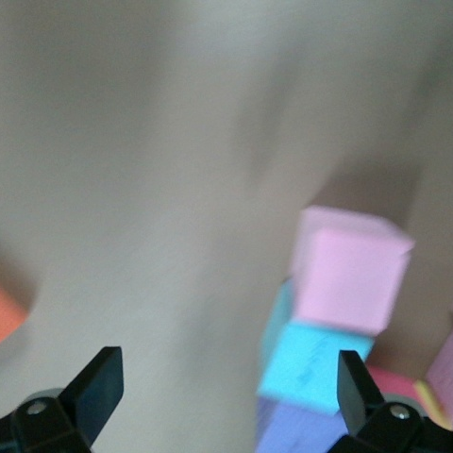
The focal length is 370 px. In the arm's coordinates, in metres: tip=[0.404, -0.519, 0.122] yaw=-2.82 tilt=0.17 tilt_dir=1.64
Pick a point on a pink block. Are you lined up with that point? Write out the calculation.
Pink block: pixel (349, 274)
Going straight down, the gripper lands at: (247, 268)
Gap right in the picture ≈ 0.067 m
Gap up in the picture ≈ 0.018 m
Picture right, in the arm's axes = (cos(yaw), sin(yaw)) = (cos(-2.82), sin(-2.82)) = (-0.949, -0.316)
Picture up, in the arm's axes = (-sin(yaw), cos(yaw)) = (0.316, -0.949)
Move = gap right × picture right + gap up × picture up = 0.067 × (-0.949, -0.316) + 0.018 × (0.316, -0.949) = (-0.058, -0.038) m
Target = tip + move = (0.404, -0.519) + (-0.058, -0.038) = (0.346, -0.557) m
Distance to move = √((-0.058)² + (-0.038)²) = 0.069 m
Lined up (within 0.02 m)? 0.069 ≥ 0.02, so no
